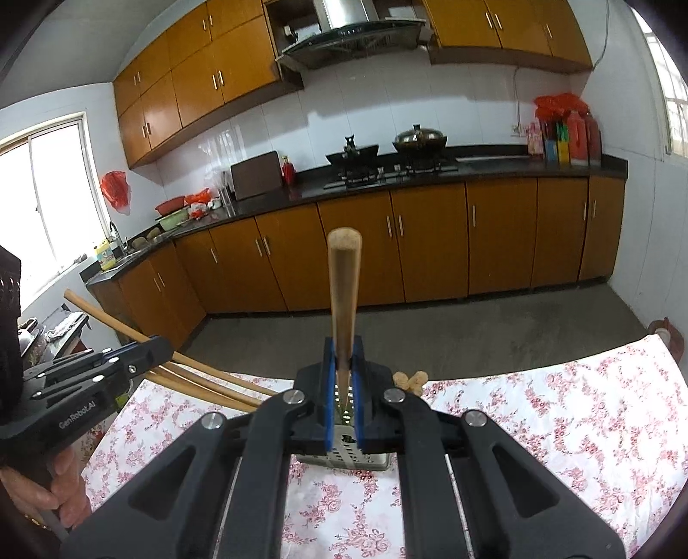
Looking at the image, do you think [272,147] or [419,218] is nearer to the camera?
[419,218]

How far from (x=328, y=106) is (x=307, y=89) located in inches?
8.28

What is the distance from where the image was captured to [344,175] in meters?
1.512

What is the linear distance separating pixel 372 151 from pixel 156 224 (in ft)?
6.614

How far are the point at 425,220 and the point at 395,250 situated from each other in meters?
0.232

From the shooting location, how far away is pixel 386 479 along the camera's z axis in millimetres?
264

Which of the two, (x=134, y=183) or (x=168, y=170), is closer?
(x=134, y=183)

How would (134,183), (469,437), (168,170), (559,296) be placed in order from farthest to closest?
1. (168,170)
2. (134,183)
3. (559,296)
4. (469,437)

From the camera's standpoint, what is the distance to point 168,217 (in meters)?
1.826

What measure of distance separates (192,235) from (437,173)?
1.558 metres

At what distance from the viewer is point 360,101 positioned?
1.471 metres

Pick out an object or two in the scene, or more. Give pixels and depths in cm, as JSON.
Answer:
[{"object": "metal holder", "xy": [345, 450], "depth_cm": 25.2}]

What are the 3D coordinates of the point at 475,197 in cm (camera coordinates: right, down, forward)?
(65.4, -41.2, 114.2)

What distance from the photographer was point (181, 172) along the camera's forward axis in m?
1.961

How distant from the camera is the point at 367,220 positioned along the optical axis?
1321 millimetres

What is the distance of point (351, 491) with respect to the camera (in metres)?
0.256

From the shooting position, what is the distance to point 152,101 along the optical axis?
1272 millimetres

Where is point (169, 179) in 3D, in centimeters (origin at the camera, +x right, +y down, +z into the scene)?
(-168.1, -97.9, 201.9)
